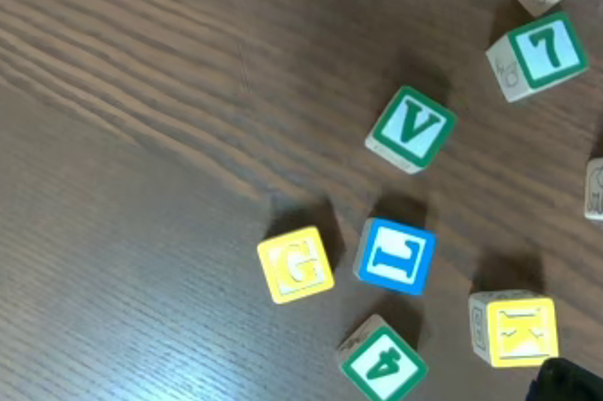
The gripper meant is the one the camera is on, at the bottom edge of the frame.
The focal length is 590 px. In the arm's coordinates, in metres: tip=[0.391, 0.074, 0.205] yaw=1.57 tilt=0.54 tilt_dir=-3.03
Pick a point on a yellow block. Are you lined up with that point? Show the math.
Yellow block: at (292, 252)
Where the gripper would land: (265, 288)
Error right in the picture ≈ 0.012 m
Error up in the picture ≈ 0.017 m
Picture right, in the arm's axes = (cos(yaw), sin(yaw)) = (cos(1.57), sin(1.57)) = (0.001, 1.000)
Picture up, in the arm's axes = (-sin(yaw), cos(yaw)) = (-1.000, 0.001)
Move = error right × picture right + error up × picture up = 0.012 × (0.001, 1.000) + 0.017 × (-1.000, 0.001) = (-0.017, 0.012) m
Target = tip + move = (0.391, 0.074) + (-0.017, 0.012) = (0.374, 0.086) m
Distance to move = √((-0.017)² + 0.012²) = 0.021 m
Lined up (within 0.02 m)? 0.021 ≥ 0.02, so no
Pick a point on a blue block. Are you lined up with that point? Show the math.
Blue block: at (395, 252)
Where the gripper would land: (265, 288)
Error right in the picture ≈ 0.060 m
Error up in the picture ≈ 0.017 m
Picture right, in the arm's axes = (cos(yaw), sin(yaw)) = (cos(1.57), sin(1.57)) = (0.001, 1.000)
Picture up, in the arm's axes = (-sin(yaw), cos(yaw)) = (-1.000, 0.001)
Move = error right × picture right + error up × picture up = 0.060 × (0.001, 1.000) + 0.017 × (-1.000, 0.001) = (-0.017, 0.060) m
Target = tip + move = (0.391, 0.074) + (-0.017, 0.060) = (0.374, 0.134) m
Distance to move = √((-0.017)² + 0.060²) = 0.062 m
Lined up (within 0.02 m)? 0.062 ≥ 0.02, so no
